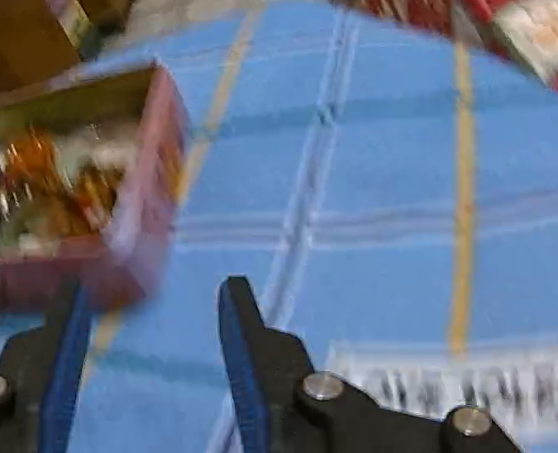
What is the direct line distance between the surface at (322, 156) and the surface at (283, 157)?
-> 23 millimetres
What is the direct line distance between the surface at (419, 271) and the surface at (45, 188)?
[A] 56 millimetres
[B] 357 millimetres
[C] 103 millimetres
[D] 192 millimetres
-> D
What is the direct line distance between the surface at (36, 445) and the surface at (421, 278)?
[A] 172 millimetres
[B] 94 millimetres
[C] 314 millimetres
[D] 51 millimetres
-> A
How far into the scene is the surface at (45, 188), counting from the camera?
[A] 167 millimetres
[B] 249 millimetres
-> B
I need to know: is the surface at (283, 157) nearer the camera than the surface at (36, 445) is?
[A] Yes
[B] No
-> B
